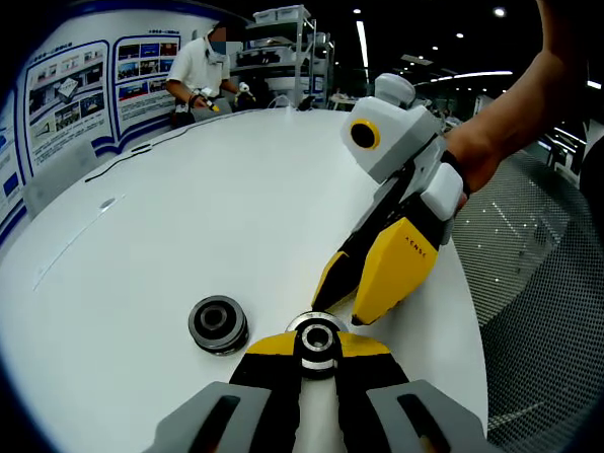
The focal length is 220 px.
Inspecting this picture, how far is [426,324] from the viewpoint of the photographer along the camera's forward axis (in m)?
0.136

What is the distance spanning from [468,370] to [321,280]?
0.141 meters

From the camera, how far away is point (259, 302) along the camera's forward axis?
0.159 metres

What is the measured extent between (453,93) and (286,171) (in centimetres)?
661.7

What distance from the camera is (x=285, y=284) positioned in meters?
0.175

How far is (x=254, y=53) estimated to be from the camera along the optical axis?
1788 mm

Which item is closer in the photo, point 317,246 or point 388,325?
point 388,325

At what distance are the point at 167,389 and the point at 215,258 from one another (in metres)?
0.131

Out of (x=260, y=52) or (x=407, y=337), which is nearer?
(x=407, y=337)

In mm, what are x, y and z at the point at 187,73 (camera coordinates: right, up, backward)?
(-753, 998, -984)

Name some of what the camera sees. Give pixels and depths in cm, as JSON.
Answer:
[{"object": "held wheel", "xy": [317, 340], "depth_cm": 11.8}]

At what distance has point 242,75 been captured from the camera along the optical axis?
2149 millimetres

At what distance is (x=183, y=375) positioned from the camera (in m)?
0.103

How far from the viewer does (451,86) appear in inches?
153.42

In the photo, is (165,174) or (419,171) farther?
(165,174)

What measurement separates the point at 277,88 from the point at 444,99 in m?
4.994

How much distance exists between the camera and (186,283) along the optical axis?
17.1 cm

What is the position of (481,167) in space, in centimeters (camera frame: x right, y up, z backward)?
(16.2, 5.6, -13.9)
